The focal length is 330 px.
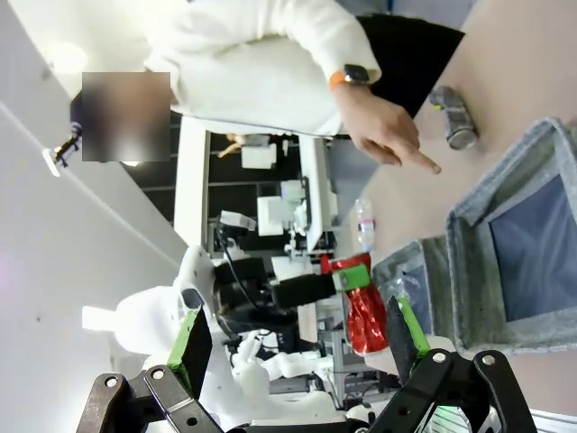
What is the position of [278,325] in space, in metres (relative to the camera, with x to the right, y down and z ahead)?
(-0.010, 0.109, 0.350)

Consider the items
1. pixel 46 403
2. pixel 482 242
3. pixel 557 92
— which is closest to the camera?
pixel 557 92

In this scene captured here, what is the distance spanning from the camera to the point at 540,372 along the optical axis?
316 mm

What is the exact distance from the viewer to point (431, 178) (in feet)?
2.121

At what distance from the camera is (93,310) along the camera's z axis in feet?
7.513

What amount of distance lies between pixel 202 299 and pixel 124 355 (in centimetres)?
293.8

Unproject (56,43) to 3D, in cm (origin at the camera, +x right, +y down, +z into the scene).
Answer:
(-212.2, -167.1, 214.1)

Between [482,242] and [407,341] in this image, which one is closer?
[407,341]

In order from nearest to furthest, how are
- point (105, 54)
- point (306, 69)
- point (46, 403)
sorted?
point (306, 69)
point (46, 403)
point (105, 54)

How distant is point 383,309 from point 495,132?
321mm

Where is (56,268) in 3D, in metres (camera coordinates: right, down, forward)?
(-1.617, 0.297, 1.896)

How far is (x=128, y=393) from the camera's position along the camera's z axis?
0.089m

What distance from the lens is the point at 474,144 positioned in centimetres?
48.2

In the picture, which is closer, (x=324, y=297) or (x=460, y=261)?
(x=324, y=297)

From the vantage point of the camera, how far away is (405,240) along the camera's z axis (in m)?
0.801

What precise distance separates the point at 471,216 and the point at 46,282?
7.645 ft

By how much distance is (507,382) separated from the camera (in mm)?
77

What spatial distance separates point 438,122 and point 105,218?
9.580ft

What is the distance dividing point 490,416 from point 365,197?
1.067 m

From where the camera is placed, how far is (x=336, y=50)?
0.466 metres

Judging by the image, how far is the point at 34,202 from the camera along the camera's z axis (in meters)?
1.724

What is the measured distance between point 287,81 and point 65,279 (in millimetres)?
2206
